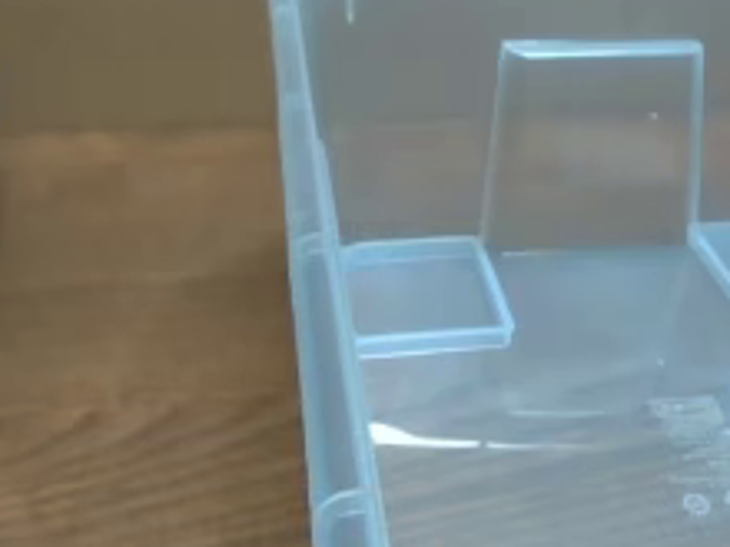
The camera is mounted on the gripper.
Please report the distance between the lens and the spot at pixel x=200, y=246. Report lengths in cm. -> approx. 49.8 centimetres
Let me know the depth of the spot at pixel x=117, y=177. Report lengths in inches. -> approx. 22.1 inches
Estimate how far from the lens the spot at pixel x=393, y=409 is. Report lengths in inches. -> approx. 15.4 inches
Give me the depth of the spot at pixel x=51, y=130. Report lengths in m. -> approx. 0.611 metres
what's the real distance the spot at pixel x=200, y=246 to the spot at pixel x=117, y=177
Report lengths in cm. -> approx. 8.9 centimetres
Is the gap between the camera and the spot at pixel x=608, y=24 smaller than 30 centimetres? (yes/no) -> no
